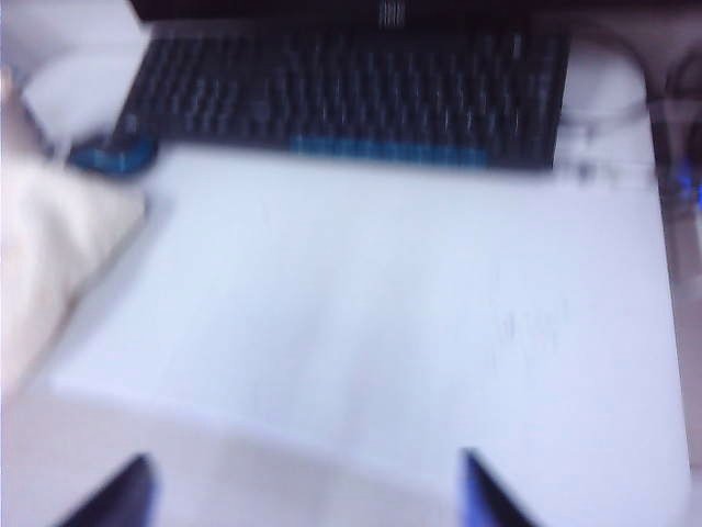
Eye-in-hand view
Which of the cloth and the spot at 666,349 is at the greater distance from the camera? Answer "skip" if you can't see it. the cloth
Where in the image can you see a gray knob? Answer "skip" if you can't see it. skip
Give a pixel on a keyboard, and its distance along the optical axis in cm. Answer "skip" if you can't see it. 352,93, 47.0 cm
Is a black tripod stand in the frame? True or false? false
